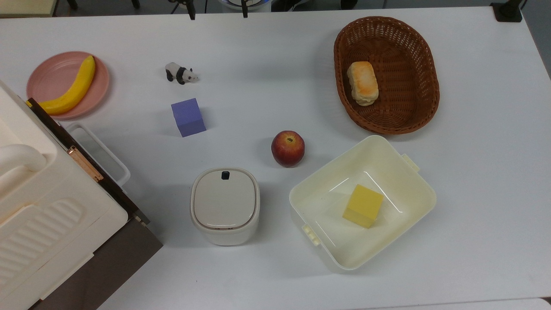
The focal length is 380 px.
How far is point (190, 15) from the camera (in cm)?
66.7
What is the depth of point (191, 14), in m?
0.67
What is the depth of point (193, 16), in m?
0.67
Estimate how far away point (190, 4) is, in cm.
64.6
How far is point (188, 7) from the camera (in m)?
0.65
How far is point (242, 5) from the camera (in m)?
0.65
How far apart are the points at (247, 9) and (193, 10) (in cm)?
9.5
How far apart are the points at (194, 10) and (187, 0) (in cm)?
4.1
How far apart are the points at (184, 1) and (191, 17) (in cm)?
4.0
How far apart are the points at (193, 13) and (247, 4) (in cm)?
9.6
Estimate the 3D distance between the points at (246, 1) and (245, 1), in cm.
0.3
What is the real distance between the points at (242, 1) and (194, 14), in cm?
9.5
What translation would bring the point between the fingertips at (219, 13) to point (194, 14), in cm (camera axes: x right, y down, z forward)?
-4.3, 0.3, -0.6
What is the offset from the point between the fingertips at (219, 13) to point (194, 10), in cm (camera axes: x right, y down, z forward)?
-4.3, -0.3, -0.5
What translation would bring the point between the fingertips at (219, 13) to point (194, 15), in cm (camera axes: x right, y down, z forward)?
-4.3, 0.5, -0.6
